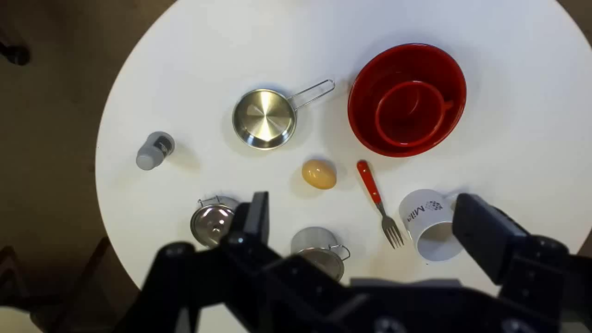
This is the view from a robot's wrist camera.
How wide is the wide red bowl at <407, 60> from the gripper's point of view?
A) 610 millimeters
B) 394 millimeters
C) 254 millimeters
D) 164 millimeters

D

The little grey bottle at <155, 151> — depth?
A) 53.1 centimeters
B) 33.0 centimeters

A

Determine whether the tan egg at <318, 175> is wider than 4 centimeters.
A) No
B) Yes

B

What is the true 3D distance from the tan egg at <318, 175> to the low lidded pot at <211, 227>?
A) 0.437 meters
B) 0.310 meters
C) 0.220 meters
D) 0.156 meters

C

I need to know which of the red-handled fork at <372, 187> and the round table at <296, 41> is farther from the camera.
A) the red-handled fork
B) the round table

A

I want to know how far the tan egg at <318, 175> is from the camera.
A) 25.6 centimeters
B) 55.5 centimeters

B

